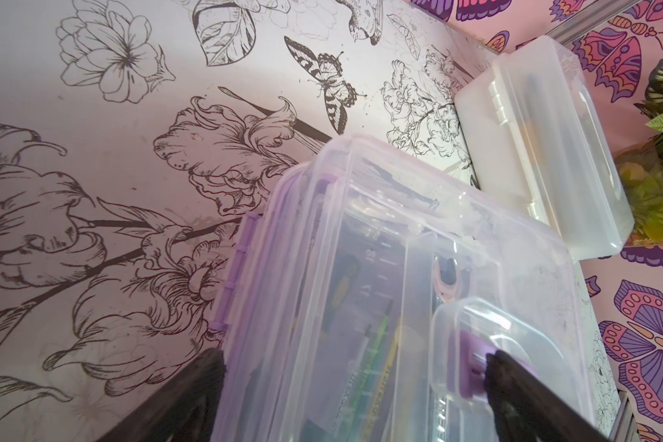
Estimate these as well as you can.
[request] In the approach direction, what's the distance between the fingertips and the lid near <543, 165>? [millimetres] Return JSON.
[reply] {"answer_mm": 258}
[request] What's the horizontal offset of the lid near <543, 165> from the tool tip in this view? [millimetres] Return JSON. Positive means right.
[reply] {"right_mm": 231}
